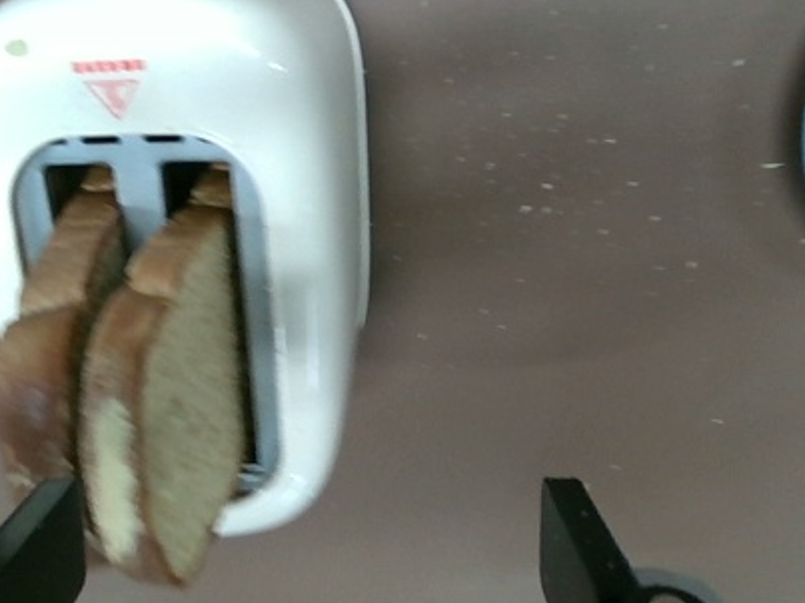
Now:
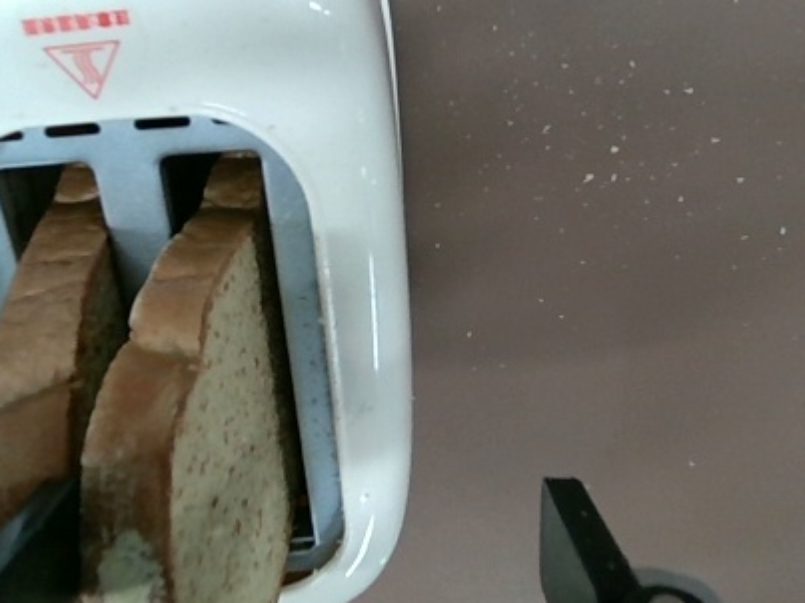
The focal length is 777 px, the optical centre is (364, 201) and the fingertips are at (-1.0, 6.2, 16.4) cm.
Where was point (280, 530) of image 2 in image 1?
[232, 452]
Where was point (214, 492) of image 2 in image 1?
[176, 394]
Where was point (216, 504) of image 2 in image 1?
[177, 402]
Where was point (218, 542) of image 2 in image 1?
[178, 430]
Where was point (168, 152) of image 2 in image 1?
[167, 159]
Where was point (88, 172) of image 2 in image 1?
[109, 170]
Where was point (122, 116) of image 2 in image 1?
[136, 132]
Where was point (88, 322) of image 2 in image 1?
[97, 268]
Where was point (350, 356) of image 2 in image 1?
[292, 320]
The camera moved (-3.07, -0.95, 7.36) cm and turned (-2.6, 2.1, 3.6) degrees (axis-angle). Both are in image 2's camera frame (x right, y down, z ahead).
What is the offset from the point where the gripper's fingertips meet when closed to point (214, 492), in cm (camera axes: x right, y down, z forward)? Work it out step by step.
In image 1: (176, 394)
Lens distortion: small
Corrected for the turn = (176, 394) rotated by (2.6, -2.1, -3.6) degrees = (159, 371)
Parallax in y = 371 - 492 = -121 px
Pixels from centre = 371 - 201 = 170 px
Depth = (focal length * move down - pixels from centre * move ahead) / parallax = (777 * (-0.95) - 170 * 7.36) / (-121) = (-738.15 - 1251.2) / (-121) = -1989.35 / (-121) = 16.4 cm
Right of the camera = (x - centre x) * depth / focal length = (214 - 364) * 16.4 / 777 = -3.2 cm
Down from the camera = (y - centre y) * depth / focal length = (492 - 201) * 16.4 / 777 = 6.1 cm
Offset = (right, down, depth) - fingertips = (-3.2, 6.1, 16.4) - (-1.0, 6.2, 16.4) = (-2.2, -0.1, 0.0) cm
Between the fingers? maybe
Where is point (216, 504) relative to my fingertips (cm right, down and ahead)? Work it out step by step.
In image 1: (177, 402)
Lens distortion: small
Corrected for the turn = (177, 402) rotated by (2.6, -2.1, -3.6) degrees = (161, 379)
Parallax in y = 379 - 504 = -125 px
Pixels from centre = 379 - 201 = 178 px
Depth = (focal length * move down - pixels from centre * move ahead) / parallax = (777 * (-0.95) - 178 * 7.36) / (-125) = (-738.15 - 1310.08) / (-125) = -2048.23 / (-125) = 16.4 cm
Right of the camera = (x - centre x) * depth / focal length = (216 - 364) * 16.4 / 777 = -3.1 cm
Down from the camera = (y - centre y) * depth / focal length = (504 - 201) * 16.4 / 777 = 6.4 cm
Offset = (right, down, depth) - fingertips = (-3.1, 6.4, 16.4) - (-1.0, 6.2, 16.4) = (-2.1, 0.2, 0.0) cm
Between the fingers? maybe
